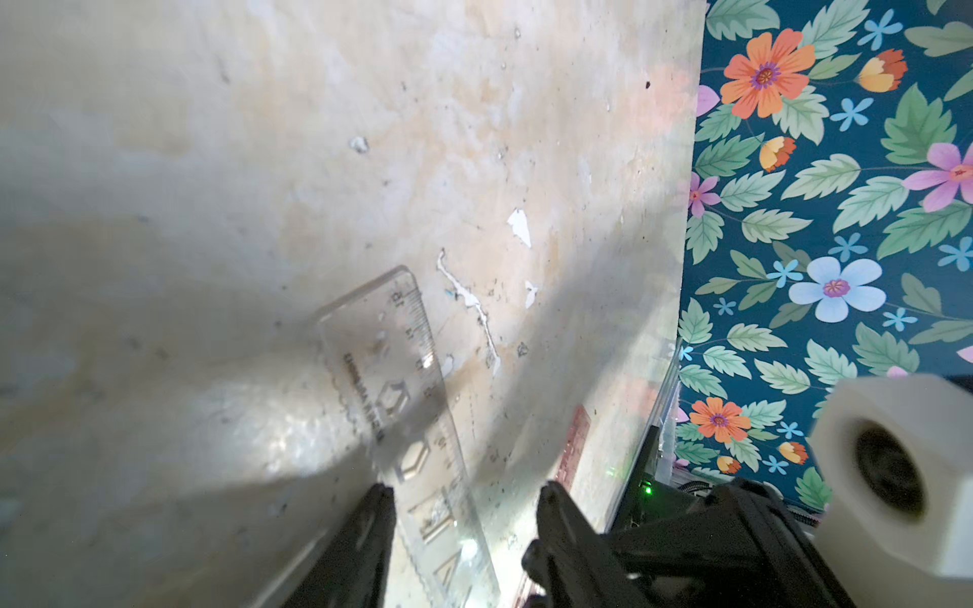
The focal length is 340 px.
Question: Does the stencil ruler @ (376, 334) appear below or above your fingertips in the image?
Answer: above

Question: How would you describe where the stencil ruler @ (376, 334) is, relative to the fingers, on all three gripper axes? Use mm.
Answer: 24 mm left / 44 mm up / 11 mm forward

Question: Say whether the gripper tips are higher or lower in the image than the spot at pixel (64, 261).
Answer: lower

